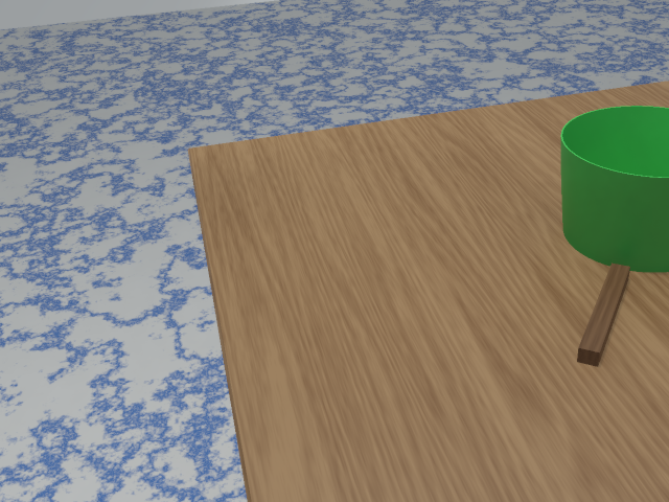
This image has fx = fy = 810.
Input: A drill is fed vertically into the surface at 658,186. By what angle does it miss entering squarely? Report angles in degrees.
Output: 86
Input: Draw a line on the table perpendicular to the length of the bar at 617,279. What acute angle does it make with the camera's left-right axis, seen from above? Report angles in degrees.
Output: 30
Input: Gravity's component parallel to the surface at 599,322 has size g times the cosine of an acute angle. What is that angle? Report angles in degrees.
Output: 90
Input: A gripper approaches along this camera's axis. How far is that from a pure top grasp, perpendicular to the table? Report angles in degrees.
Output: 59
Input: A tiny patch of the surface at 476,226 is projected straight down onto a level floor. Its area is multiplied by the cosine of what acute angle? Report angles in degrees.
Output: 0
